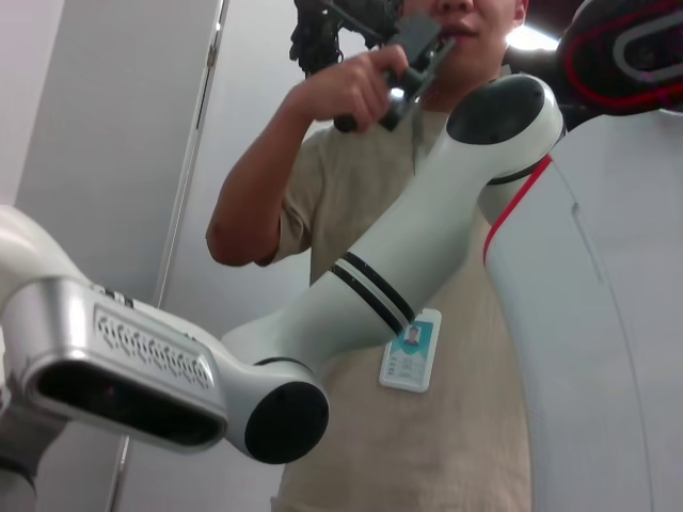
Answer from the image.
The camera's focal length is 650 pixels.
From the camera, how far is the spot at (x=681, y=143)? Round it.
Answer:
30 cm
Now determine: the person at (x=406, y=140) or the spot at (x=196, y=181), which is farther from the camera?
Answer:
The spot at (x=196, y=181)
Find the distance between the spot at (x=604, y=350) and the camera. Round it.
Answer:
31 cm
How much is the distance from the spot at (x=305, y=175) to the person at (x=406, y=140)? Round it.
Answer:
14 cm
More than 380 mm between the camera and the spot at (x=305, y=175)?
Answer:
Yes
